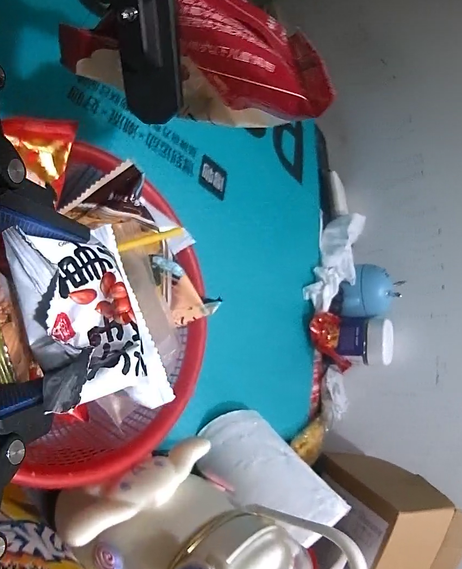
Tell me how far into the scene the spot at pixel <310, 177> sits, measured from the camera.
About 0.526 m.

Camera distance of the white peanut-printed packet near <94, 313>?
About 0.097 m.

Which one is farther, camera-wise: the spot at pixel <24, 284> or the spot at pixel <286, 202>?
The spot at pixel <286, 202>.

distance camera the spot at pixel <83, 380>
About 0.085 m.

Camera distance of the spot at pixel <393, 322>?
About 0.499 m.

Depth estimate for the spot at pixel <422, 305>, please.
About 0.476 m.

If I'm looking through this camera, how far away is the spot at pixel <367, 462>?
About 0.403 m.

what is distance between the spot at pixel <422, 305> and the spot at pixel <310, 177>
About 0.272 m.

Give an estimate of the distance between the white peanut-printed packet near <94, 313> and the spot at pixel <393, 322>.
About 0.509 m.

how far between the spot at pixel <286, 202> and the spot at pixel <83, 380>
About 0.402 m.

